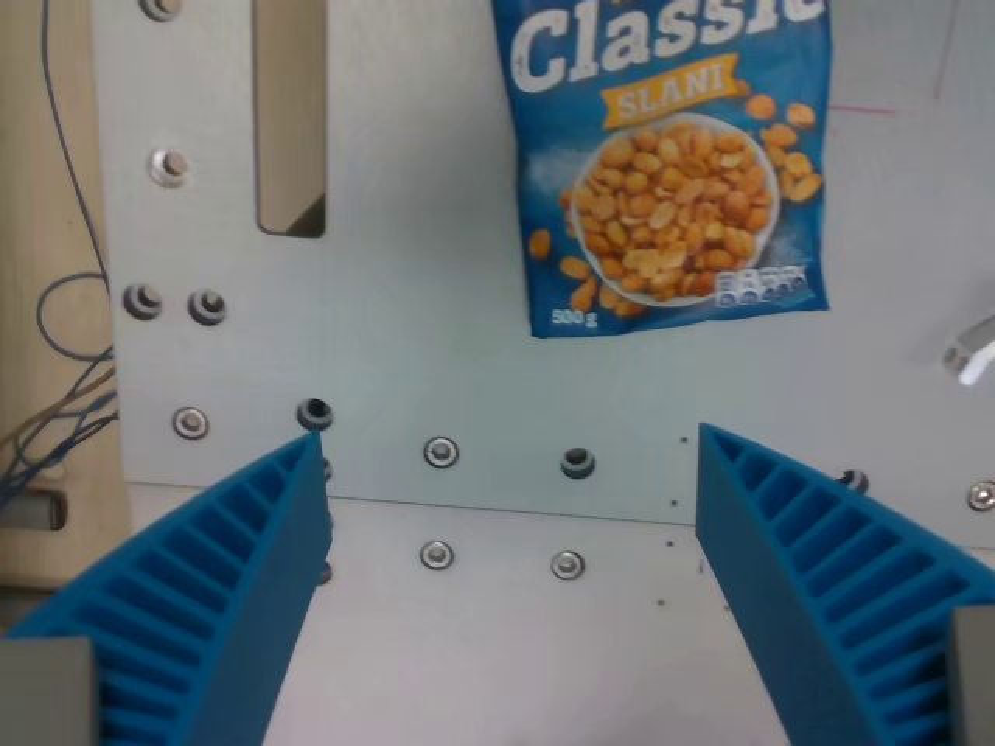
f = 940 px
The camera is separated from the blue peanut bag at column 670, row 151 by thirty-nine centimetres.
